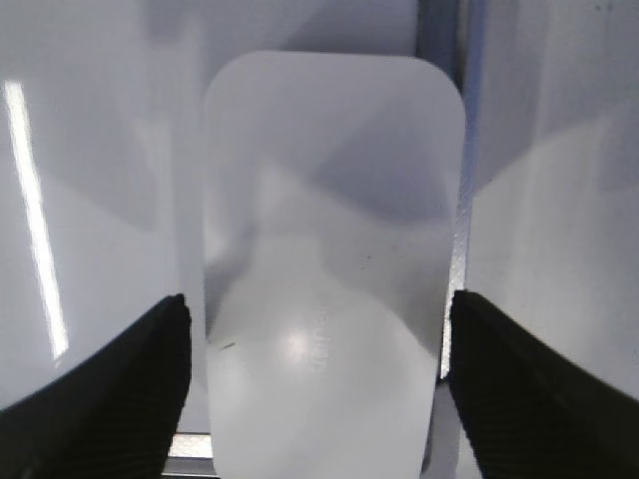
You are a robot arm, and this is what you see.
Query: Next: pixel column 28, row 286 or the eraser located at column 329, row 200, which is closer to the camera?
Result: The eraser located at column 329, row 200
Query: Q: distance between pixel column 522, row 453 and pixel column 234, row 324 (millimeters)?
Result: Approximately 79 millimetres
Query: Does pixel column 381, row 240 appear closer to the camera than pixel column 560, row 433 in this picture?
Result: Nope
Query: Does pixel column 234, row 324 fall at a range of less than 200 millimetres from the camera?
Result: Yep
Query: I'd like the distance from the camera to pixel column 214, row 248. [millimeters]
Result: Approximately 130 millimetres
